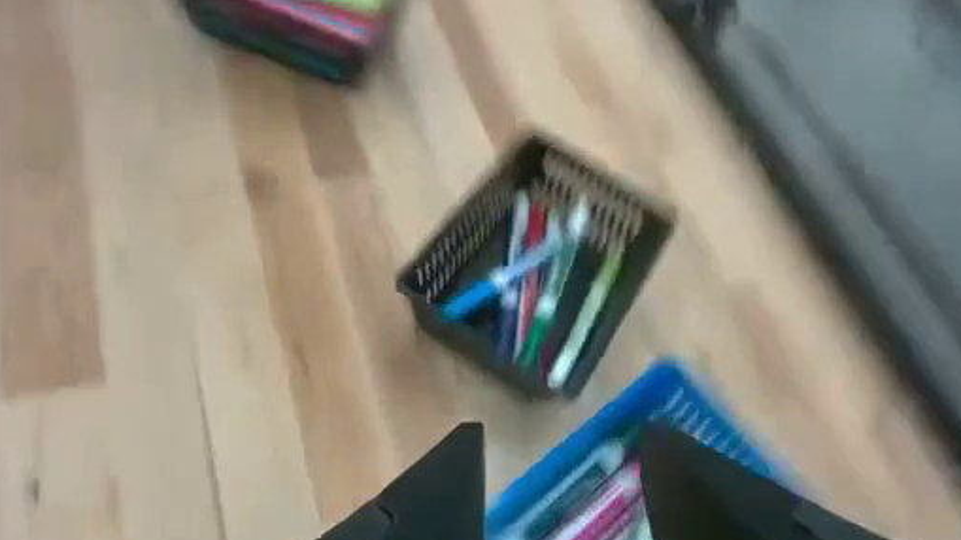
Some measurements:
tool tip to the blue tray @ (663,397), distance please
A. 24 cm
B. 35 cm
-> A. 24 cm
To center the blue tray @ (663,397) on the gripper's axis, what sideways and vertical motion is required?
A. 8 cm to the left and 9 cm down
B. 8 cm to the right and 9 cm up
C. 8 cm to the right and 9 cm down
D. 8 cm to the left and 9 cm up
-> C. 8 cm to the right and 9 cm down
